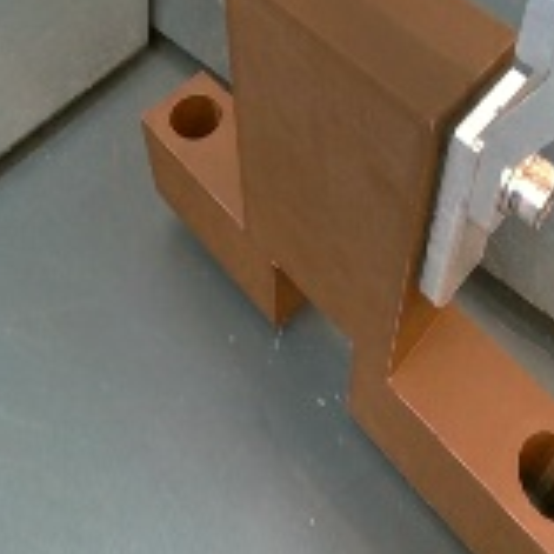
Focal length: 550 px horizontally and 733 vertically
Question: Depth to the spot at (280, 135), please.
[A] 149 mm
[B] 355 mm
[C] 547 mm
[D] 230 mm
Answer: A

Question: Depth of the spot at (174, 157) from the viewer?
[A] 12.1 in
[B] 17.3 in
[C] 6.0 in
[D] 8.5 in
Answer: D

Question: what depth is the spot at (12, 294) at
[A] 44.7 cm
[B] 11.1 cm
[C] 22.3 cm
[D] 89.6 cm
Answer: C

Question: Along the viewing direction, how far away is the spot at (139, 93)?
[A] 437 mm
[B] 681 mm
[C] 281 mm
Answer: C

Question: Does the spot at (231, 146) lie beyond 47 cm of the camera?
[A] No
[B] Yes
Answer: A

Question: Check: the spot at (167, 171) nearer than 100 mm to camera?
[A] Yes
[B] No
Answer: B

